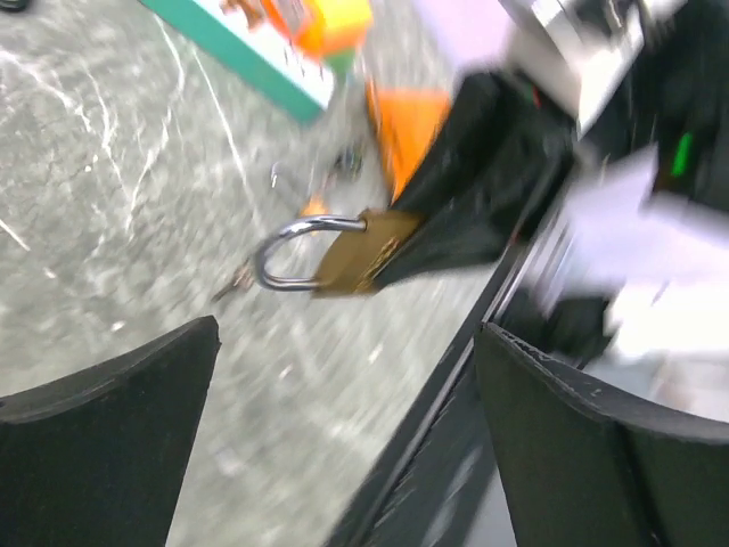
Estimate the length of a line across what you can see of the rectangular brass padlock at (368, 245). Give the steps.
Actual span ≈ 5.7 cm
Opposite edges: (336, 296), (390, 211)
Span in the image = √((390 - 336)² + (296 - 211)²) = 101 px
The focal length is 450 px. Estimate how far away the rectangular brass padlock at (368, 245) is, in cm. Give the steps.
Depth = focal length × actual span / span in the image = 450 × 5.7 / 101 = 25.4 cm
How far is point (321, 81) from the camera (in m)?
0.446
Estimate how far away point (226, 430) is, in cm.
35.8
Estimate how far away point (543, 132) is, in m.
0.205
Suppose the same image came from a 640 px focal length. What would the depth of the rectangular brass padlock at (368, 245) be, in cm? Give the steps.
Depth = focal length × actual span / span in the image = 640 × 5.7 / 101 = 36.1 cm
